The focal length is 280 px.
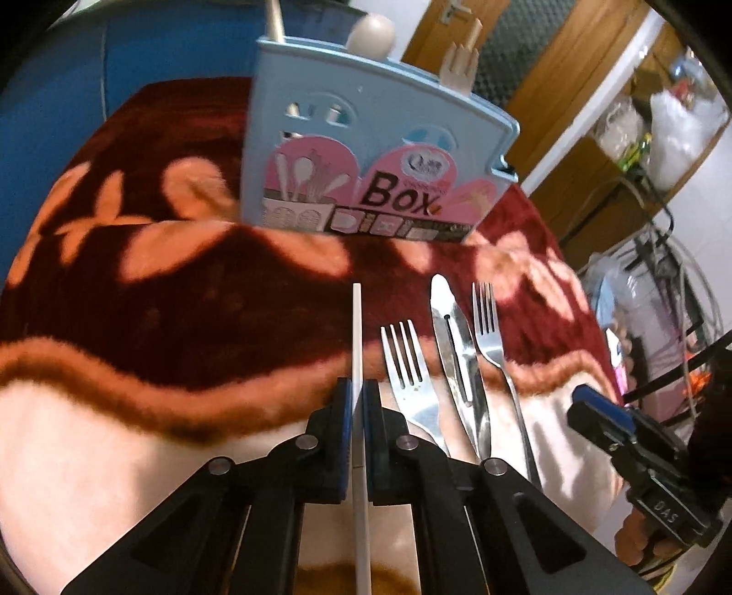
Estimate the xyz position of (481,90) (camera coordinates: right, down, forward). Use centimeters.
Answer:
(58.3, -106.5, 94.4)

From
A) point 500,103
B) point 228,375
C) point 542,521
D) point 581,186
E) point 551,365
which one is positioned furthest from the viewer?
point 500,103

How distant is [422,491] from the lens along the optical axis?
61 mm

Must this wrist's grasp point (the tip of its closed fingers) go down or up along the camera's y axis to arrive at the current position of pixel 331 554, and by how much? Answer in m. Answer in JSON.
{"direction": "down", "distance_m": 0.070}

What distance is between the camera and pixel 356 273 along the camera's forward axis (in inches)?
6.47

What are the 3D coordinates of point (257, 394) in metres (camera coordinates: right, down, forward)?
(-0.045, 0.035, 0.115)

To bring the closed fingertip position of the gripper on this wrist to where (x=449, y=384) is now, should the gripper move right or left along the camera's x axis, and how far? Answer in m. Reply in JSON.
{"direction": "right", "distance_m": 0.050}

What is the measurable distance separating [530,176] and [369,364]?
1566 mm

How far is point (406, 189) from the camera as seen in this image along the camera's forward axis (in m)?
0.157

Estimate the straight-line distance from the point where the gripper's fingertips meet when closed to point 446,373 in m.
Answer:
0.052

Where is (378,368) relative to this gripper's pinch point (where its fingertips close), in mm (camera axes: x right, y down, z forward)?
(10, -7, 9)

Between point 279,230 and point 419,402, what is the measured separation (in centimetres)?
12.8

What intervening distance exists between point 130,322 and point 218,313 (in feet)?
0.160

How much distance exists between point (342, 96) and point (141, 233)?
133 mm

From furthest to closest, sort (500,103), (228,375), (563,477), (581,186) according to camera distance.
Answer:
1. (500,103)
2. (581,186)
3. (563,477)
4. (228,375)

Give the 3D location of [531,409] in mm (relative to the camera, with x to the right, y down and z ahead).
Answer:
(117, 65, 160)

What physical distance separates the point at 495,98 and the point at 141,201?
148.6 centimetres

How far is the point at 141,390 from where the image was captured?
0.095m

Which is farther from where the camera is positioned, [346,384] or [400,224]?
[400,224]

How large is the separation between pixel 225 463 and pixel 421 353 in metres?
0.111

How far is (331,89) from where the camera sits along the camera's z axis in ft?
0.318

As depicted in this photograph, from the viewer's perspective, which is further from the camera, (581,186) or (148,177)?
(581,186)

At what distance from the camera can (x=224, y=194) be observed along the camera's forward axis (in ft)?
0.577

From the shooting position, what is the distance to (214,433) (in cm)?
10.0

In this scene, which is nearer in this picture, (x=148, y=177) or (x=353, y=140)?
(x=353, y=140)

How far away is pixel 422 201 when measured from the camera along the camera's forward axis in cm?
16.9

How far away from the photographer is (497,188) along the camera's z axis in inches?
6.88
